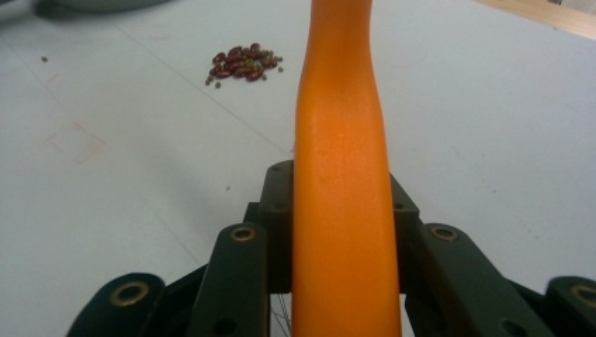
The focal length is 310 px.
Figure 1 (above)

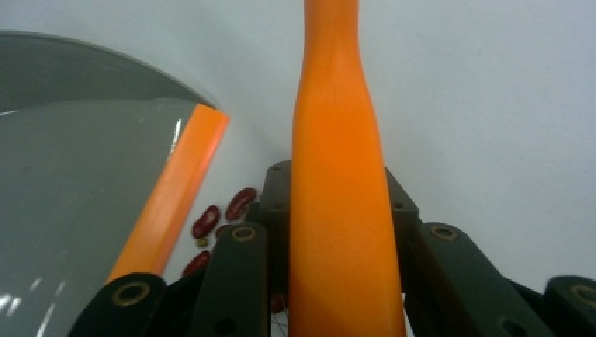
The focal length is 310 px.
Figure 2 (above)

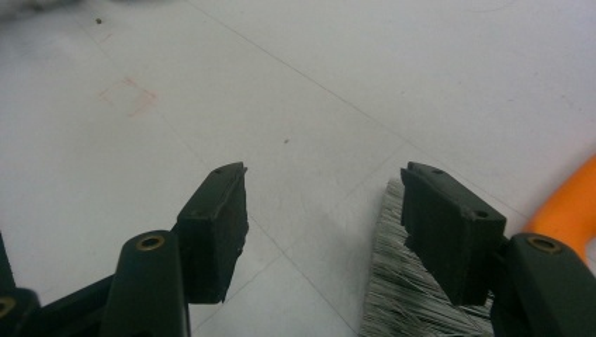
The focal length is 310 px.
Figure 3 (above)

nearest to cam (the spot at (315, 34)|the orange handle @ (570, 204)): the orange handle @ (570, 204)
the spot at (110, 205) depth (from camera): 17 cm
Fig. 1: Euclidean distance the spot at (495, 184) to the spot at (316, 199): 18 cm
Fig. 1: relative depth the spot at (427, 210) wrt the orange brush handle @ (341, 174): 12 cm
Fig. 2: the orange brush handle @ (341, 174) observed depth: 8 cm
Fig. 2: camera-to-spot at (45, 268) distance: 13 cm
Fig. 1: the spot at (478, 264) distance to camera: 6 cm
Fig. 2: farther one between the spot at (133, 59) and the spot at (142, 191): the spot at (133, 59)
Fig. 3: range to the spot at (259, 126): 19 cm
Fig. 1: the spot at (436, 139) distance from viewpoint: 23 cm
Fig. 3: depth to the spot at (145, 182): 18 cm
